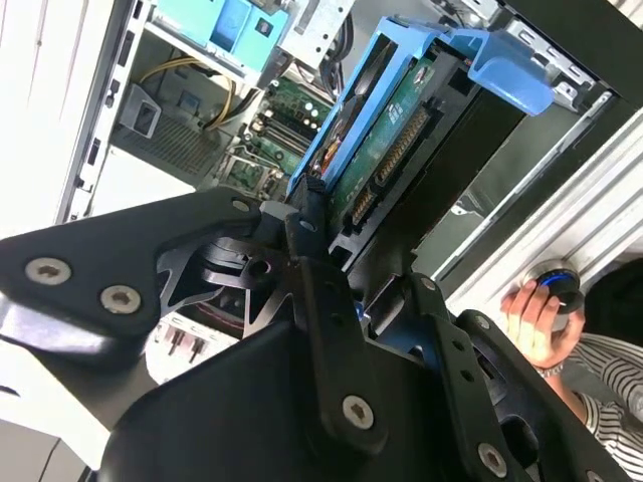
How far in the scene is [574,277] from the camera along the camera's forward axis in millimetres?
548

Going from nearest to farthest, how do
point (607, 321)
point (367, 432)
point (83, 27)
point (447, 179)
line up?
point (367, 432)
point (447, 179)
point (83, 27)
point (607, 321)

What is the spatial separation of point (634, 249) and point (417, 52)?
35.30 inches

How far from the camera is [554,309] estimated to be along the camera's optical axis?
52.8 centimetres

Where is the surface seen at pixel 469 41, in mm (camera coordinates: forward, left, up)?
(108, -41, 54)

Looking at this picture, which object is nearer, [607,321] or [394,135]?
[394,135]

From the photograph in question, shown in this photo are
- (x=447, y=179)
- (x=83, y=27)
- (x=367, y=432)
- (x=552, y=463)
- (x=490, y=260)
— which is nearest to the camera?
(x=367, y=432)

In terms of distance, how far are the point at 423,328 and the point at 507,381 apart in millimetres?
26

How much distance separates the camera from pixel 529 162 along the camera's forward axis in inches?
14.39

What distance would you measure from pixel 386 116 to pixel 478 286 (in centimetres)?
52.1

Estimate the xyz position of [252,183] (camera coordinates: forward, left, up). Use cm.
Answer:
(50.4, 8.4, 7.1)

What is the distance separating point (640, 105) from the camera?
0.288 meters

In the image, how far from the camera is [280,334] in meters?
0.081

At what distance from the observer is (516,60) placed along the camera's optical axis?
0.309 ft

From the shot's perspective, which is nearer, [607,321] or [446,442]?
[446,442]

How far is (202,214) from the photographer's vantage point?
97 millimetres

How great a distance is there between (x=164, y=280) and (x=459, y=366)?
68mm

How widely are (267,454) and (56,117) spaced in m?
0.567

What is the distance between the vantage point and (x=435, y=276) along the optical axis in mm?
381

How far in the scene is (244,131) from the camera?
0.475m

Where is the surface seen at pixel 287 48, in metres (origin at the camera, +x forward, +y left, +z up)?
(0.290, 0.023, 0.140)

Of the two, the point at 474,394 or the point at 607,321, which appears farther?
the point at 607,321

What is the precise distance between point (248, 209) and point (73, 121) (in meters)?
0.279
